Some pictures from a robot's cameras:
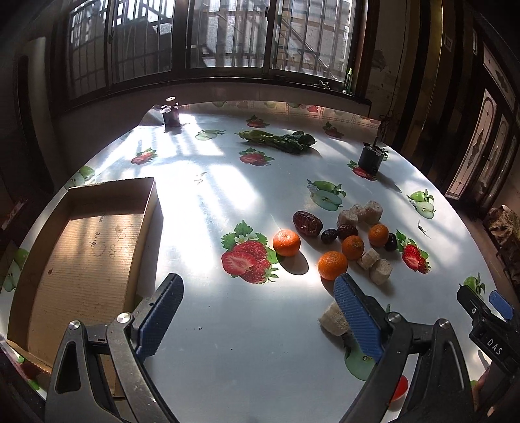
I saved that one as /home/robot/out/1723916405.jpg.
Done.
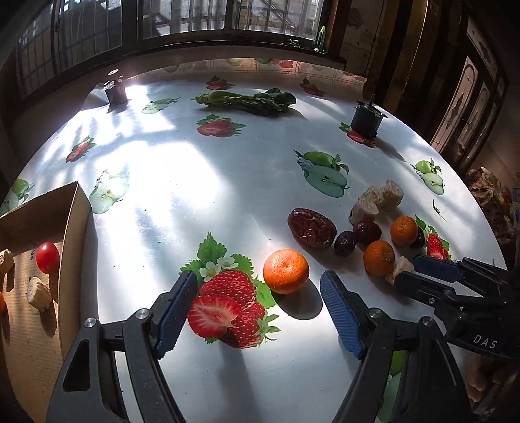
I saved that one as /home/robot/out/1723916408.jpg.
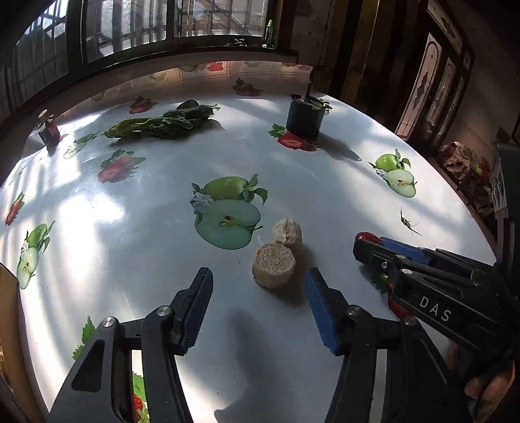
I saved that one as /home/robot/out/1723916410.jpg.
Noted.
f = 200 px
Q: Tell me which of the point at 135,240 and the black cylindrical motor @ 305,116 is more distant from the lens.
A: Seen from the camera, of the point at 135,240 and the black cylindrical motor @ 305,116 the further one is the black cylindrical motor @ 305,116.
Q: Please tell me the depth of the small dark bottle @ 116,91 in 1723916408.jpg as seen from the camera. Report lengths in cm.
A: Along the camera's viewing axis, the small dark bottle @ 116,91 in 1723916408.jpg is 34.8 centimetres out.
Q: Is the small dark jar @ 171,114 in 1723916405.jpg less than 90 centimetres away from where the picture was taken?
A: yep
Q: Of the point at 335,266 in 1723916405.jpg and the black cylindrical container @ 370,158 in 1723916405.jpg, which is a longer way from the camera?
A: Comparing how far the point at 335,266 in 1723916405.jpg and the black cylindrical container @ 370,158 in 1723916405.jpg are from the camera, the farther is the black cylindrical container @ 370,158 in 1723916405.jpg.
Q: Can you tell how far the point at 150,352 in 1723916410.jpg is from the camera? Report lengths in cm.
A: The camera depth at the point at 150,352 in 1723916410.jpg is 4.9 centimetres.
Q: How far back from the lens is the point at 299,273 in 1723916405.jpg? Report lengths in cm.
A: The depth of the point at 299,273 in 1723916405.jpg is 22.4 centimetres.
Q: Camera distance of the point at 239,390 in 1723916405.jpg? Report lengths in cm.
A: The camera is separated from the point at 239,390 in 1723916405.jpg by 12.6 centimetres.
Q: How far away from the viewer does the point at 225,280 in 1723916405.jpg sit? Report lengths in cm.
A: The distance between the lens and the point at 225,280 in 1723916405.jpg is 21.0 centimetres.
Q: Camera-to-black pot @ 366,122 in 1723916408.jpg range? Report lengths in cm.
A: The black pot @ 366,122 in 1723916408.jpg is at a depth of 31.8 centimetres.
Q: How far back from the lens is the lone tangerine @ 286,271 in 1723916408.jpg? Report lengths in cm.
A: Along the camera's viewing axis, the lone tangerine @ 286,271 in 1723916408.jpg is 13.0 centimetres out.
